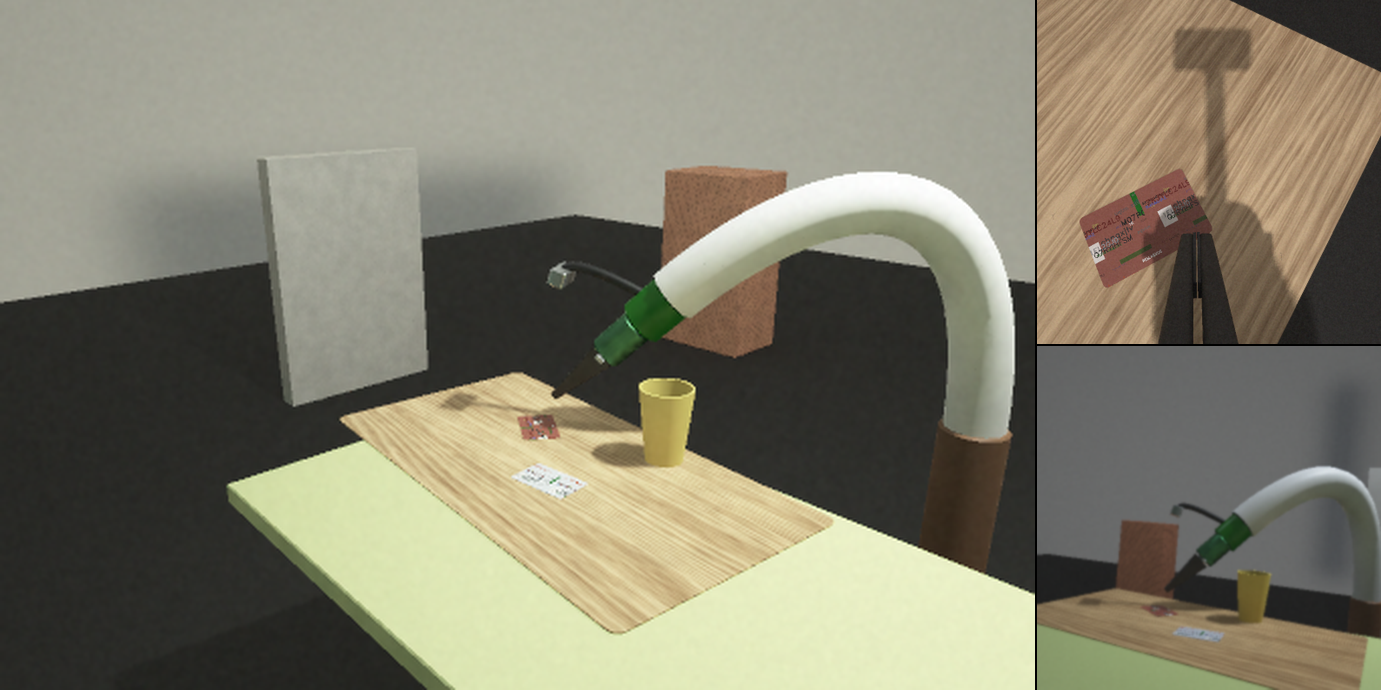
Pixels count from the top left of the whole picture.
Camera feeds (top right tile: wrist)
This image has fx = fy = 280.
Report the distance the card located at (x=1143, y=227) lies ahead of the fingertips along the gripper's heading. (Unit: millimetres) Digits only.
34

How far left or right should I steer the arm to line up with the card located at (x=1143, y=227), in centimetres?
left by 3.9

